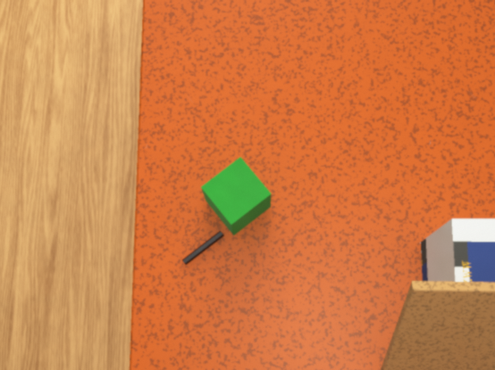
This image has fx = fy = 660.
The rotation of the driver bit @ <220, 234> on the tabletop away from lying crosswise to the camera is 38°.
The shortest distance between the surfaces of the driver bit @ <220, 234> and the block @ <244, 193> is 6 mm.
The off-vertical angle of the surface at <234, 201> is 90°.
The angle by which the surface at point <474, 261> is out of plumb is 90°.
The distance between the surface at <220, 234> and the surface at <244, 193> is 48 mm.
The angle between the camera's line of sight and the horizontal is 75°.
